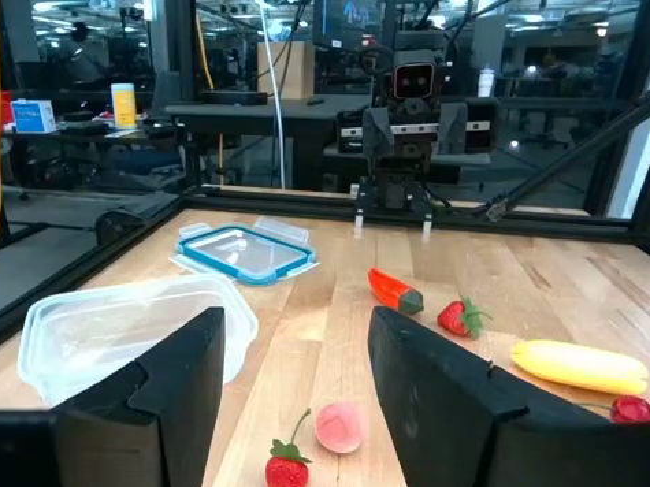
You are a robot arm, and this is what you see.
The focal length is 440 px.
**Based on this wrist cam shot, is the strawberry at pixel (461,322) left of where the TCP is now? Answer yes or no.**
no

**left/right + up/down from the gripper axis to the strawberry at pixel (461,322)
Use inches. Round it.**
Shift 7 inches right and 6 inches down.

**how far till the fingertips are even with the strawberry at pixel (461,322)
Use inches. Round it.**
Still 11 inches.

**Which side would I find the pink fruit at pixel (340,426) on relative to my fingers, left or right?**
Pretty sure it's right.

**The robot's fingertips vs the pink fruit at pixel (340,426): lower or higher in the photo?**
In the photo, the robot's fingertips appear higher than the pink fruit at pixel (340,426).

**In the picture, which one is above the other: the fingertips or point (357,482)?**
The fingertips appear above point (357,482) in the picture.

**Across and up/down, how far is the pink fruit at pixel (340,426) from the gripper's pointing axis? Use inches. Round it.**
It's 2 inches right and 6 inches down in the gripper's frame.

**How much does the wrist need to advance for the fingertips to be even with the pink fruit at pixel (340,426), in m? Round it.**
Roughly 0.15 meters.

